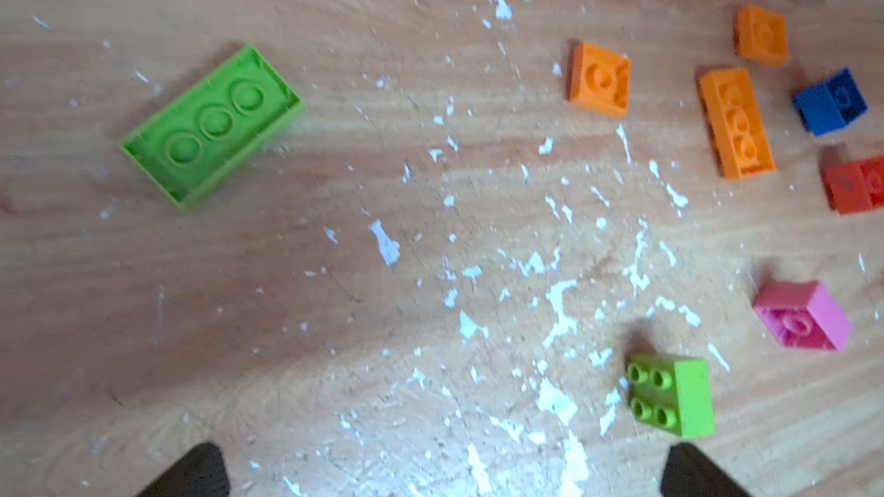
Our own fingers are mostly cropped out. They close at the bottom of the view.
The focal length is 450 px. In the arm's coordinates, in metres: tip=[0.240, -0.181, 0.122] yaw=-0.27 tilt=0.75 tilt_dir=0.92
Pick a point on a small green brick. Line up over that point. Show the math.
Small green brick: pixel (212, 129)
Going straight down, the gripper lands at: (358, 390)
Offset right in the picture ≈ -0.065 m
Offset up in the picture ≈ 0.099 m
Picture right, in the arm's axes = (cos(yaw), sin(yaw)) = (cos(-0.27), sin(-0.27)) = (0.964, -0.267)
Picture up, in the arm's axes = (-sin(yaw), cos(yaw)) = (0.267, 0.964)
Move = offset right · picture right + offset up · picture up = -0.065 · (0.964, -0.267) + 0.099 · (0.267, 0.964) = (-0.036, 0.113) m
New position = tip + move = (0.240, -0.181) + (-0.036, 0.113) = (0.204, -0.068) m
Length of the move = √((-0.036)² + 0.113²) = 0.119 m
Lined up already (within 0.02 m)? 0.119 ≥ 0.02, so no
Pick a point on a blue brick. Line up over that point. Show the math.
Blue brick: pixel (829, 103)
Going straight down, the gripper lands at: (358, 390)
Offset right in the picture ≈ 0.302 m
Offset up in the picture ≈ 0.158 m
Picture right, in the arm's axes = (cos(yaw), sin(yaw)) = (cos(-0.27), sin(-0.27)) = (0.964, -0.267)
Picture up, in the arm's axes = (-sin(yaw), cos(yaw)) = (0.267, 0.964)
Move = offset right · picture right + offset up · picture up = 0.302 · (0.964, -0.267) + 0.158 · (0.267, 0.964) = (0.333, 0.072) m
New position = tip + move = (0.240, -0.181) + (0.333, 0.072) = (0.573, -0.109) m
Length of the move = √(0.333² + 0.072²) = 0.341 m
Lined up already (within 0.02 m)? 0.341 ≥ 0.02, so no
